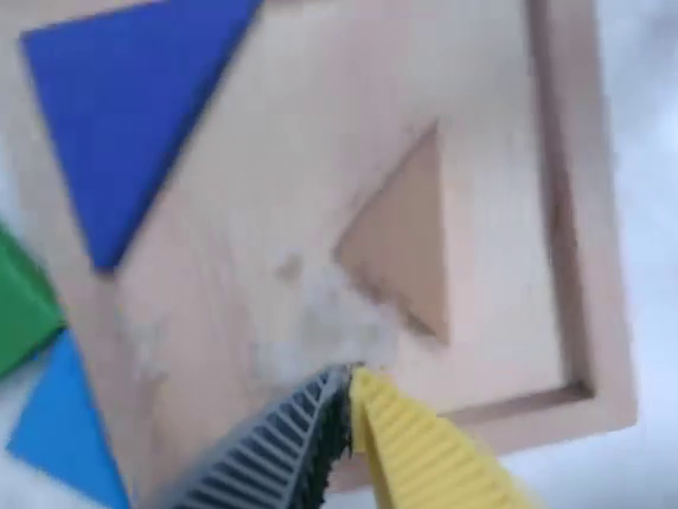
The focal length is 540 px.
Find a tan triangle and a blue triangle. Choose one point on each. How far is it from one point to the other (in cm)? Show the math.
Tan triangle: at (391, 248), depth: about 12.3 cm
Blue triangle: at (125, 77), depth: about 11.0 cm
Gap across the image: about 6.4 cm
Depth gap = 12.3 - 11.0 = 1.3 cm
Total distance = sqrt(gap across the image^2 + depth gap^2) = sqrt(6.4^2 + 1.3^2) = 6.5 cm
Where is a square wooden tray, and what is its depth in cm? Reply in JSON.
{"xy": [333, 86], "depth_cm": 11.3}
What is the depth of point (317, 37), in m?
0.110
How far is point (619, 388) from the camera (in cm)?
13.1
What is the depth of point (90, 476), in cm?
13.6
